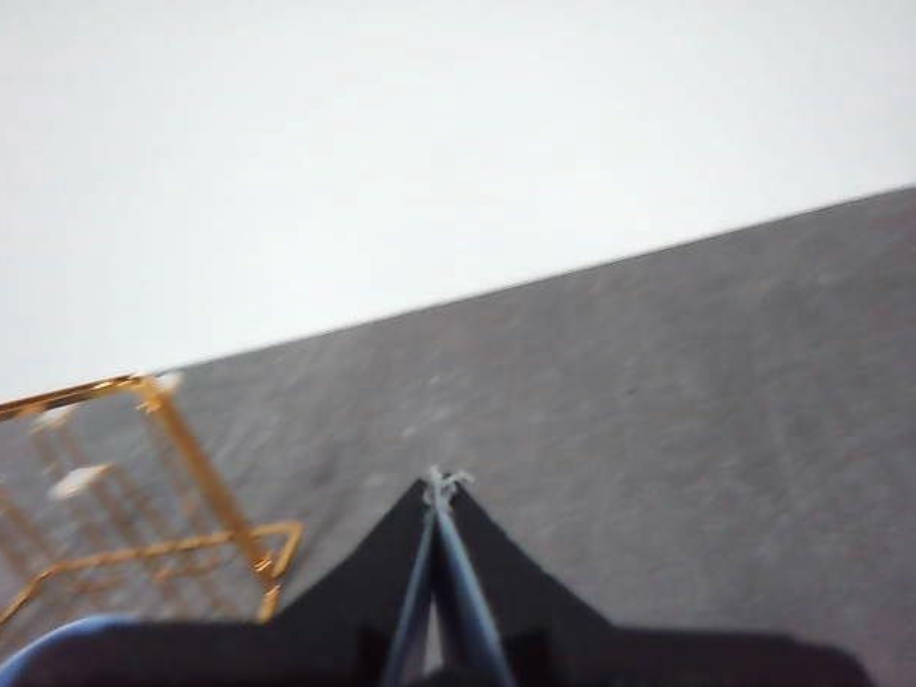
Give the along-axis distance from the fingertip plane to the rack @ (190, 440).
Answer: around 25.7 centimetres
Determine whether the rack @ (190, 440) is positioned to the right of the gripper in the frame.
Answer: no
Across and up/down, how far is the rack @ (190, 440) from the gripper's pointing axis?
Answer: left by 14.9 centimetres / down by 11.8 centimetres
